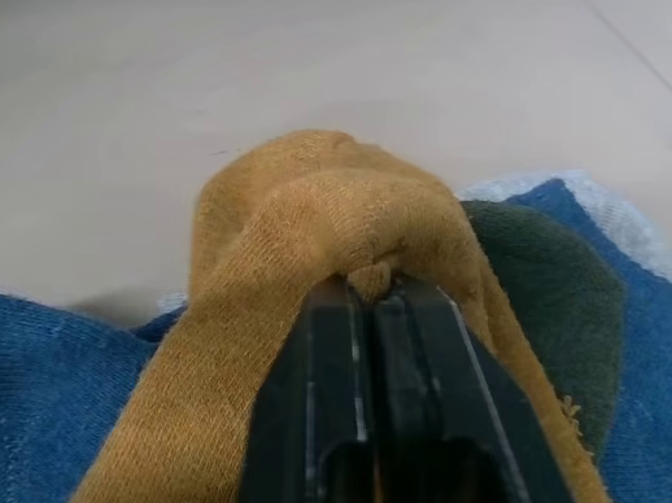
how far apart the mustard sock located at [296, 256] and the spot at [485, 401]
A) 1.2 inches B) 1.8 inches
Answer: B
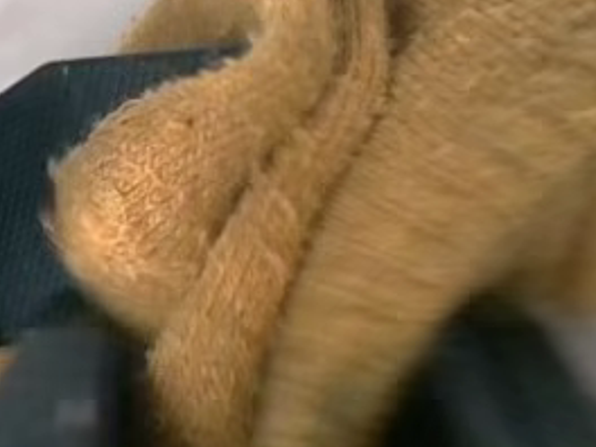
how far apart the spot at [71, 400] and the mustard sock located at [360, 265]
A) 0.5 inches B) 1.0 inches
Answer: B
